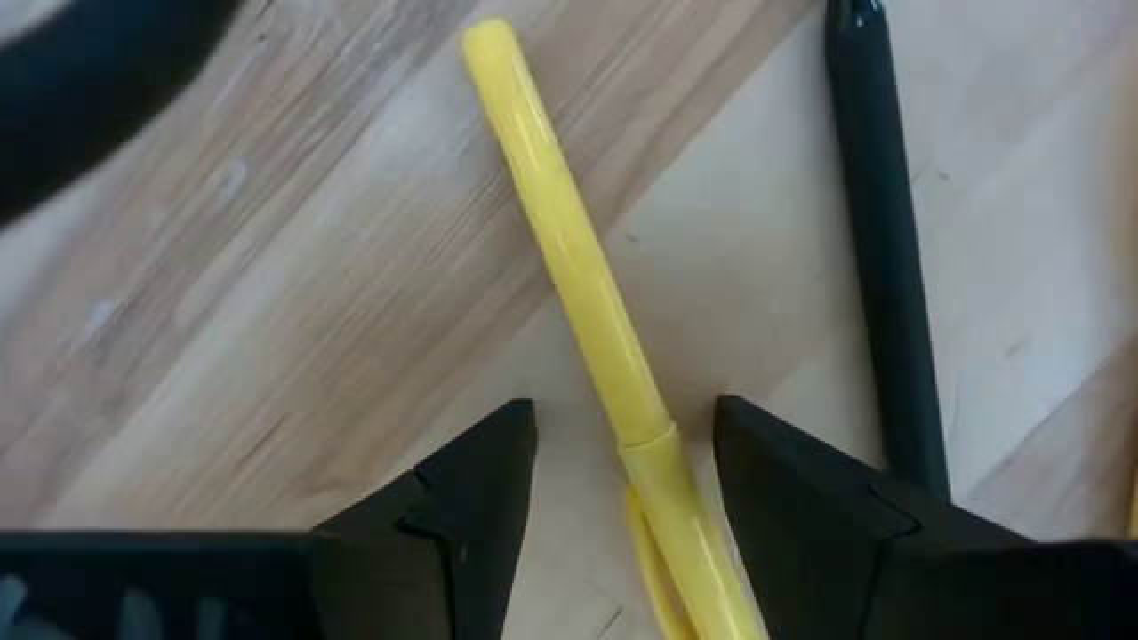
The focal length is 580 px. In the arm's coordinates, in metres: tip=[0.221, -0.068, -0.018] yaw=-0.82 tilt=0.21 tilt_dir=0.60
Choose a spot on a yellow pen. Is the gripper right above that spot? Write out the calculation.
Yellow pen: pixel (587, 303)
Spot straight below the gripper: (626, 426)
Error right in the image ≈ -0.009 m
Error up in the image ≈ 0.024 m
Image right, in the arm's axes = (cos(yaw), sin(yaw)) = (cos(-0.82), sin(-0.82)) = (0.682, -0.731)
Image up, in the arm's axes = (-sin(yaw), cos(yaw)) = (0.731, 0.682)
Move = error right × image right + error up × image up = -0.009 × (0.682, -0.731) + 0.024 × (0.731, 0.682) = (0.011, 0.023) m
New position = tip + move = (0.221, -0.068) + (0.011, 0.023) = (0.232, -0.045) m
Distance to move = √(0.011² + 0.023²) = 0.025 m
Lined up (within 0.02 m)? 0.025 ≥ 0.02, so no
